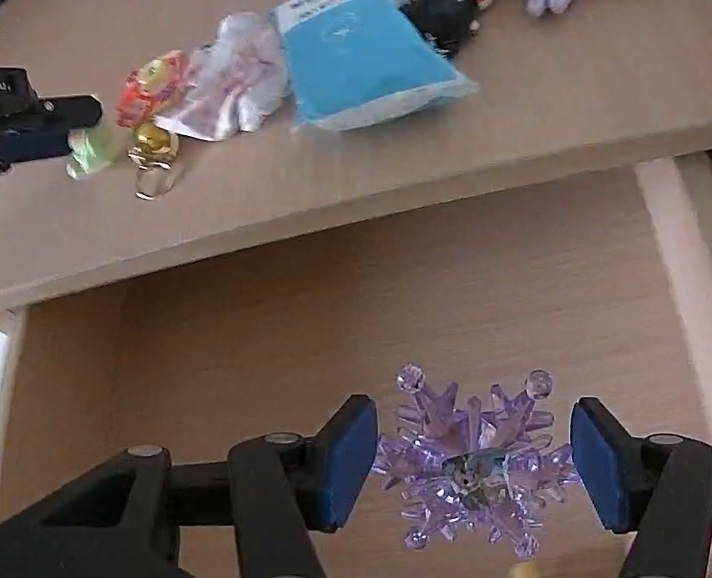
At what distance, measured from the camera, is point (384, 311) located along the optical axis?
349 millimetres

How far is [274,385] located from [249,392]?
0.052 feet

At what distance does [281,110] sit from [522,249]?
6.01 inches

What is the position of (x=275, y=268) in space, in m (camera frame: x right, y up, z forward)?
(-0.050, 0.012, 0.382)

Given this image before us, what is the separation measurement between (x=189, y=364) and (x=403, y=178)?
0.195m

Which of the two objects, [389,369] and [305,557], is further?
[389,369]

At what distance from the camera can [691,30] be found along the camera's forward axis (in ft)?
0.813

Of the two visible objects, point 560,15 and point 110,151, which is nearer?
point 560,15

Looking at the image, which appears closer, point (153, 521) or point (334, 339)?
point (153, 521)

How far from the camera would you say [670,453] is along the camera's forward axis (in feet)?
0.278

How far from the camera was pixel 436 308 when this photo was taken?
0.341 m

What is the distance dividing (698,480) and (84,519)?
0.284ft

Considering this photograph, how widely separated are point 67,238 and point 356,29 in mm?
211

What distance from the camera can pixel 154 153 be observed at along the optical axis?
1.058 feet

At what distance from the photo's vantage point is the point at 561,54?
0.265 metres

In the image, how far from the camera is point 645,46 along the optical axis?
0.252 metres

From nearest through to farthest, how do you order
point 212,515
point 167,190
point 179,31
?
point 212,515, point 167,190, point 179,31

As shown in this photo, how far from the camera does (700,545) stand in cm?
6.0

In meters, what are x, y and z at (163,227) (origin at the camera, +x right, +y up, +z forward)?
(-0.099, 0.030, 0.308)

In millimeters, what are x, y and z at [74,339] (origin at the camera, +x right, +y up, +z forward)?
(-194, -35, 397)

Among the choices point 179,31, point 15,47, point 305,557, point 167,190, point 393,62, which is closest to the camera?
point 305,557

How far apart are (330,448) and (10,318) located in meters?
0.374

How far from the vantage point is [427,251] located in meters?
0.358
